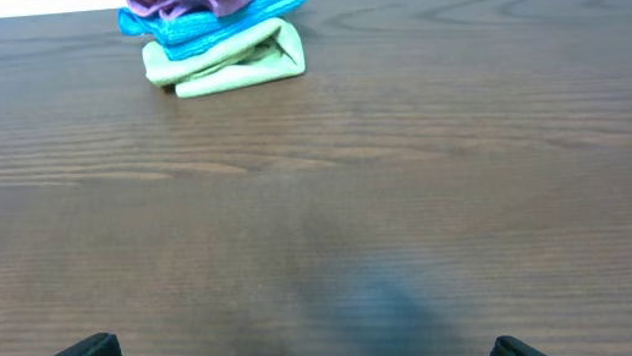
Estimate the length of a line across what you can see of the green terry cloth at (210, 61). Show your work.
Physical size ≈ 14.9 cm
Endpoints: (147, 74), (301, 44)
Size in pixels = √((301 − 147)² + (74 − 44)²) = 157 px
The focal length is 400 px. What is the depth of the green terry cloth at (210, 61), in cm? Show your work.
Distance = focal length × physical size ÷ size in pixels = 400 × 14.9 ÷ 157 = 38.0 cm
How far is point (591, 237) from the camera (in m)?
0.255
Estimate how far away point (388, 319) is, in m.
0.228
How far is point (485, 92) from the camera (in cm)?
36.4
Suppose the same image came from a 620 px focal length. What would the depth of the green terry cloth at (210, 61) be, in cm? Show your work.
Distance = focal length × physical size ÷ size in pixels = 620 × 14.9 ÷ 157 = 58.8 cm
